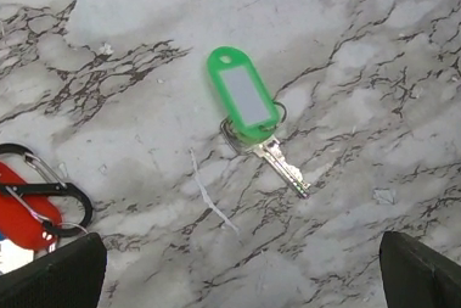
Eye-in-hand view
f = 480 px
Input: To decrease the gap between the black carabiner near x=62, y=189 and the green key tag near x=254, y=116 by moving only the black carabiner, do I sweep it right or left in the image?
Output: right
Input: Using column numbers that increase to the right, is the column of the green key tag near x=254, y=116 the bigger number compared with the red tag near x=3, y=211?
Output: yes
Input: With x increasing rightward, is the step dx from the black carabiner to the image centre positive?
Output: yes
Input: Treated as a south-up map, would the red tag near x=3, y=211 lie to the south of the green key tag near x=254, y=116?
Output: no
